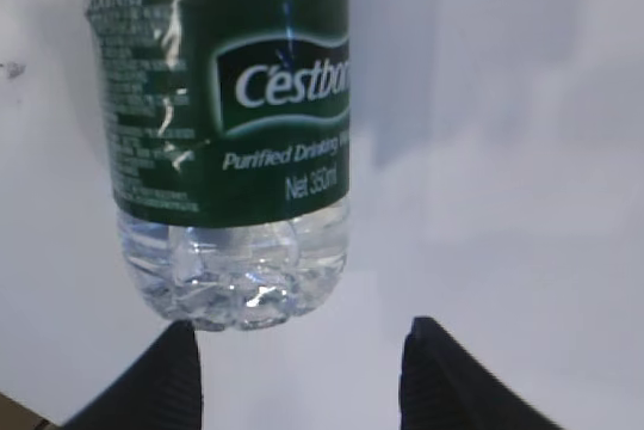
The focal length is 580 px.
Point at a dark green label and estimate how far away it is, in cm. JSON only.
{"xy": [223, 55], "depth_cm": 11.6}
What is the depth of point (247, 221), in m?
0.128
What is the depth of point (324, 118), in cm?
13.1
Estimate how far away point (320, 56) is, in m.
0.125
